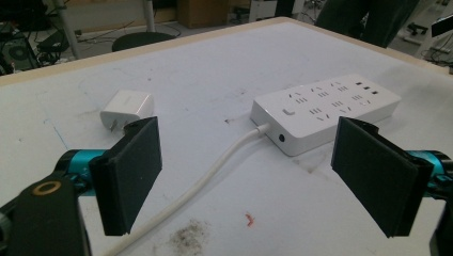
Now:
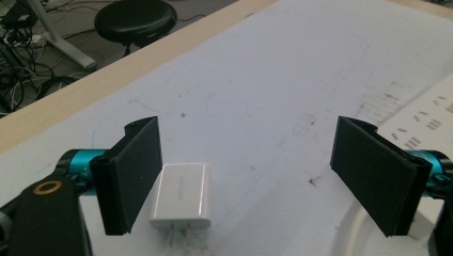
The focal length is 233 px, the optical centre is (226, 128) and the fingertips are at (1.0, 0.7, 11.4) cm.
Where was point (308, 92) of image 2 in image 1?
[247, 78]
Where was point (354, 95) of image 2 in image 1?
[282, 83]
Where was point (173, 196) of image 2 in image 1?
[120, 103]
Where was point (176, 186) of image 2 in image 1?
[124, 100]
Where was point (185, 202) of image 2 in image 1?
[127, 107]
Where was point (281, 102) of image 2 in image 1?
[224, 81]
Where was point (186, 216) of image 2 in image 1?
[126, 112]
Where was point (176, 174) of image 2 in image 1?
[126, 94]
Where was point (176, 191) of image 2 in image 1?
[124, 102]
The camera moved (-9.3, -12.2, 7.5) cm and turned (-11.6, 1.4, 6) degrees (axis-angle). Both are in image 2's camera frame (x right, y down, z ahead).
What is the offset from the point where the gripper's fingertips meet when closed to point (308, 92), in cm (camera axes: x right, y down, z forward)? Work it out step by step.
Same point in image 1: (247, 78)
Lens distortion: small
Without the rotation = (247, 78) rotated by (11.6, -1.4, -6) degrees = (234, 24)
Shift in x = 234 - 308 = -74 px
Pixels from centre = 234 - 226 = 8 px
Depth = (focal length * move right - pixels from centre * move ahead) / shift = (233 * (-9.3) - 8 * 7.5) / (-74) = (-2166.9 - 60) / (-74) = -2226.9 / (-74) = 30.1 cm
Right of the camera = (x - centre x) * depth / focal length = (308 - 226) * 30.1 / 233 = 10.6 cm
Down from the camera = (y - centre y) * depth / focal length = (92 - 128) * 30.1 / 233 = -4.7 cm
Offset = (right, down, depth) - fingertips = (10.6, -4.7, 30.1) - (1.0, 0.7, 11.4) = (9.6, -5.4, 18.7) cm
Between the fingers? no
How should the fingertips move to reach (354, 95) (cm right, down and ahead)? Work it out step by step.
Same point in image 1: (282, 83)
Lens distortion: small
Without the rotation = (282, 83) rotated by (11.6, -1.4, -6) degrees = (272, 26)
Shift in x = 272 - 354 = -82 px
Pixels from centre = 272 - 226 = 46 px
Depth = (focal length * move right - pixels from centre * move ahead) / shift = (233 * (-9.3) - 46 * 7.5) / (-82) = (-2166.9 - 345) / (-82) = -2511.9 / (-82) = 30.6 cm
Right of the camera = (x - centre x) * depth / focal length = (354 - 226) * 30.6 / 233 = 16.8 cm
Down from the camera = (y - centre y) * depth / focal length = (95 - 128) * 30.6 / 233 = -4.3 cm
Offset = (right, down, depth) - fingertips = (16.8, -4.3, 30.6) - (1.0, 0.7, 11.4) = (15.8, -5.0, 19.2) cm
Between the fingers? no
